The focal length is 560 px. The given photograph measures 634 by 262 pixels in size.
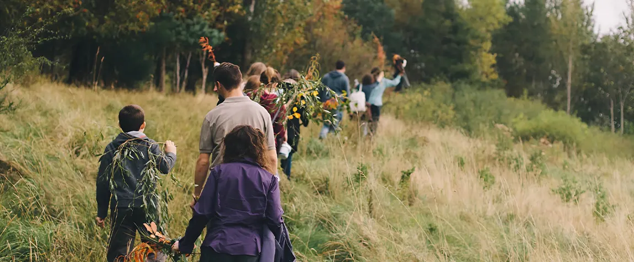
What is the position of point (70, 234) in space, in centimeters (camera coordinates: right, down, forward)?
(-208, 87, 471)

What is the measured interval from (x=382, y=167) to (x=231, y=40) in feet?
53.5

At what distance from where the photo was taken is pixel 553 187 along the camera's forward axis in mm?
7984

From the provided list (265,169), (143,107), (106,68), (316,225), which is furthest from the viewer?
(106,68)

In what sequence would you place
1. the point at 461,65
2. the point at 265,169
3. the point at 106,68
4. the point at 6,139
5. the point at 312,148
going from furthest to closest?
the point at 461,65, the point at 106,68, the point at 312,148, the point at 6,139, the point at 265,169

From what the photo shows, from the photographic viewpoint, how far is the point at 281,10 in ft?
69.3

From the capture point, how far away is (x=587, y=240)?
498 cm

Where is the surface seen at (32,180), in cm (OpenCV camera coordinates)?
(-295, 51, 580)

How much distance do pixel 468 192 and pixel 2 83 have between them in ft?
18.5

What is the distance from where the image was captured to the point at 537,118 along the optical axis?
1908cm

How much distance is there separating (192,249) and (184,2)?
54.5ft

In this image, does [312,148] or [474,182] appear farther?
[312,148]

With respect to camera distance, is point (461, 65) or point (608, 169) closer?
point (608, 169)

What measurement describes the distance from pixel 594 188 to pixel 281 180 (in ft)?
14.2

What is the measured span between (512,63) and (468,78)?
4899 millimetres

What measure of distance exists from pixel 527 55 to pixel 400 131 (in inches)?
1565

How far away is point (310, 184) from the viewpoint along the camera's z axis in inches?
274

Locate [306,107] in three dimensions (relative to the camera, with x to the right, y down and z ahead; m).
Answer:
(-0.09, -0.20, 4.79)

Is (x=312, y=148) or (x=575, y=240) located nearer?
(x=575, y=240)

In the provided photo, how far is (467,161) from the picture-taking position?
9234mm

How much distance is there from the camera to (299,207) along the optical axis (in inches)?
237

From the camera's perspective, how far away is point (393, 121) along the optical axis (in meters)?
15.8

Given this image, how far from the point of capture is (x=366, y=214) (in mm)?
5531
